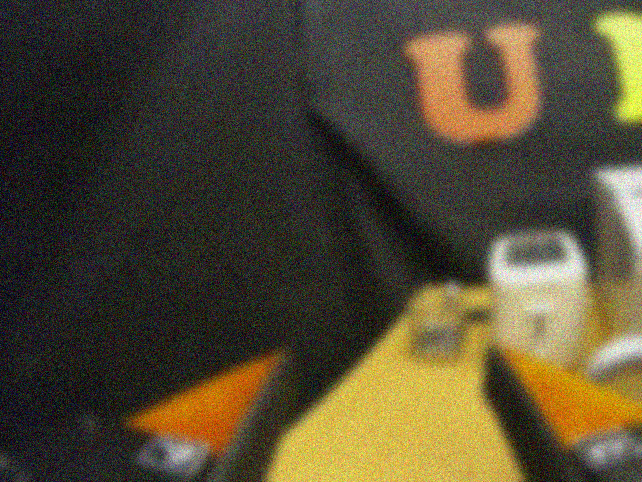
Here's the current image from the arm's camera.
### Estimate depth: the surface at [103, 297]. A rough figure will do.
24in

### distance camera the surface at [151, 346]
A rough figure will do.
27in

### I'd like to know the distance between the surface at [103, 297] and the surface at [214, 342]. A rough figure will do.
10in

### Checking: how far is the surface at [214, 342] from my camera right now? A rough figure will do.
31in

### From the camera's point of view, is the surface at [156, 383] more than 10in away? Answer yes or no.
yes

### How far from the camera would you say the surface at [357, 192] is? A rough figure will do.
38in

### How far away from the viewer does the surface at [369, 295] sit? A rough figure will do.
41in

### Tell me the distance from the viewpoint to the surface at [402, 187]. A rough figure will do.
36in

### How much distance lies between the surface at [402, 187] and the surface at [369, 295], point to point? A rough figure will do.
14in

